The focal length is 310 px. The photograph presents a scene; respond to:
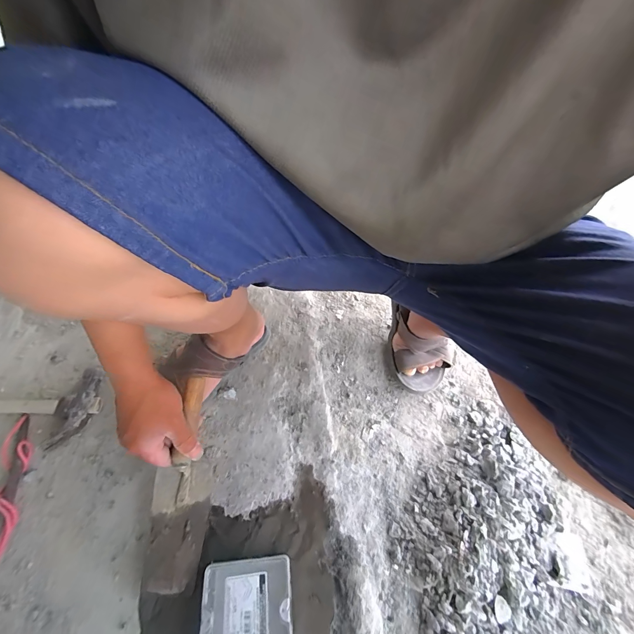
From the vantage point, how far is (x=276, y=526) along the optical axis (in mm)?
427

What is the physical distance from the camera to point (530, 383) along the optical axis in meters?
0.260

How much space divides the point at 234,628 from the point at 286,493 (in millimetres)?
146

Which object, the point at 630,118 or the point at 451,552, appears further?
the point at 451,552

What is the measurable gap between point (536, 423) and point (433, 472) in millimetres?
263

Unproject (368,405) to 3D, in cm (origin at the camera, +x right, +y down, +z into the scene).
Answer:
(9.2, 15.9, 56.3)

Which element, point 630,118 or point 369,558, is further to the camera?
point 369,558

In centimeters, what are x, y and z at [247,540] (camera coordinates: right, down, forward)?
(-9.2, 29.6, 41.6)

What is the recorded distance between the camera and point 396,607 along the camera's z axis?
1.318ft

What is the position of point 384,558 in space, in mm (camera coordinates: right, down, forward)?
(93, 331, 429)

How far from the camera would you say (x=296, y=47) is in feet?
0.507

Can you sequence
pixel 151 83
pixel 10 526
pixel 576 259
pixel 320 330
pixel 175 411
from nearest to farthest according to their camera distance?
pixel 151 83, pixel 576 259, pixel 175 411, pixel 10 526, pixel 320 330

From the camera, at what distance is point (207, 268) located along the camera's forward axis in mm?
182

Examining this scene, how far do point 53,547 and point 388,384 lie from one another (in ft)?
1.750

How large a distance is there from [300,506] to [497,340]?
34.8 centimetres

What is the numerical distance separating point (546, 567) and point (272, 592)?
368 millimetres

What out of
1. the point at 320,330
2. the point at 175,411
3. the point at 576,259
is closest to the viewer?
the point at 576,259

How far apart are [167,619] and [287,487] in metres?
0.193

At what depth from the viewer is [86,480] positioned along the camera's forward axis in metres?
0.445

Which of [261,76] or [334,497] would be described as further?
[334,497]

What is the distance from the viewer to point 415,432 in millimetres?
542

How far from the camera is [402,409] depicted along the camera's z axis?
1.852 feet

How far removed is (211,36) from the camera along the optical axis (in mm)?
143
